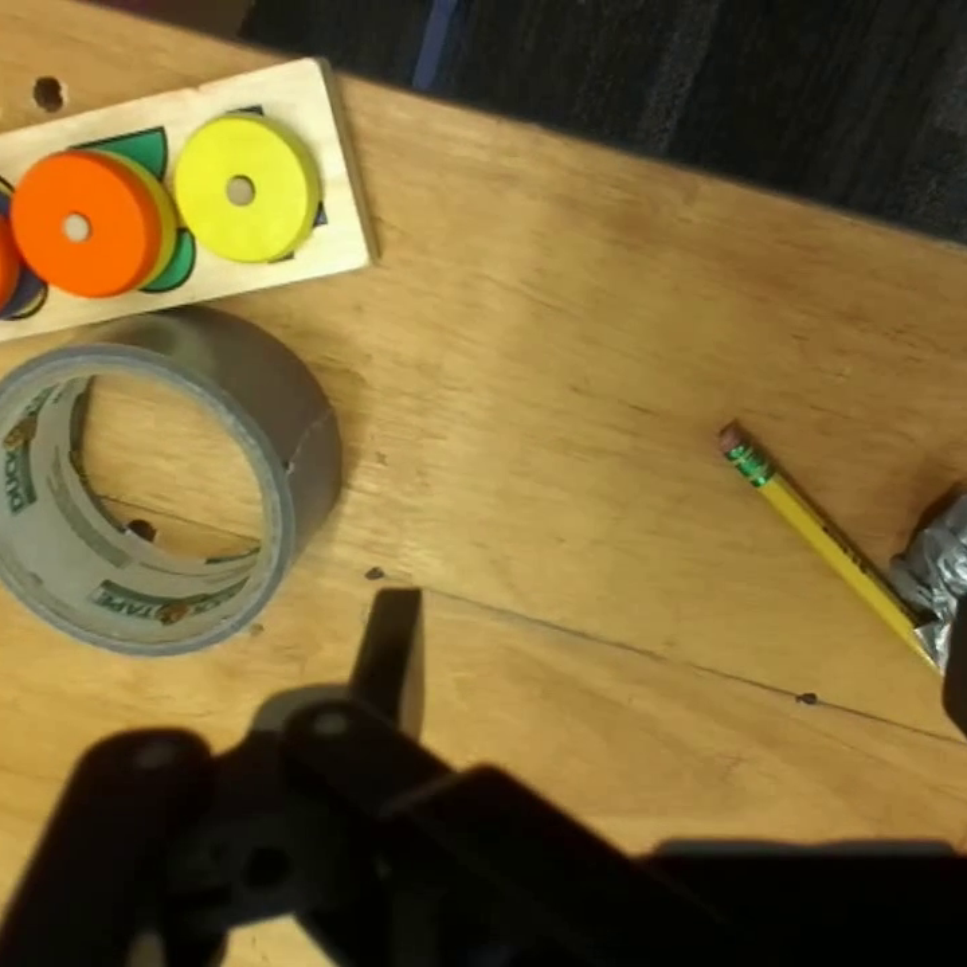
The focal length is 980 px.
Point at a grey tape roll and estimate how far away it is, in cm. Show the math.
Position in the image: (151, 602)
Opposite edges: (44, 618), (247, 324)
Apparent size = √((247 − 44)² + (618 − 324)²) = 357 px
Physical size ≈ 10.0 cm
Depth = focal length × physical size / apparent size = 980 × 10.0 / 357 = 27.5 cm
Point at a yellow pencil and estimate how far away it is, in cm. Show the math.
Position in the image: (747, 458)
Opposite edges: (721, 430), (917, 635)
Apparent size = √((917 − 721)² + (635 − 430)²) = 284 px
Physical size ≈ 8.7 cm
Depth = focal length × physical size / apparent size = 980 × 8.7 / 284 = 30.0 cm
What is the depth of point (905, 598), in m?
0.291
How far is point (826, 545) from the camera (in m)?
0.287
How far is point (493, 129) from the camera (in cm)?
26.0
